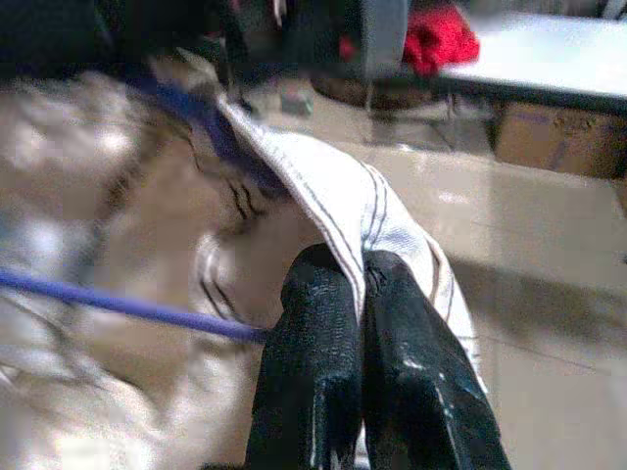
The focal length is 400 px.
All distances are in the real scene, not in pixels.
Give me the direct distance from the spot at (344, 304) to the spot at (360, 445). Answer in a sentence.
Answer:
The spot at (344, 304) and the spot at (360, 445) sit about 0.027 m from each other.
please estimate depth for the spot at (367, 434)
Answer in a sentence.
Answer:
From where the picture was taken, the spot at (367, 434) is about 0.066 m away.
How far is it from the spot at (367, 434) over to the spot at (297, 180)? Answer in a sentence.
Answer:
The Euclidean distance from the spot at (367, 434) to the spot at (297, 180) measures 0.048 m.
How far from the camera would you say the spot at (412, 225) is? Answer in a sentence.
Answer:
The spot at (412, 225) appears at a camera distance of 0.117 m.
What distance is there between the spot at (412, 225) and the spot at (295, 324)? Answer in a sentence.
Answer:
The segment joining the spot at (412, 225) and the spot at (295, 324) has a length of 0.065 m.
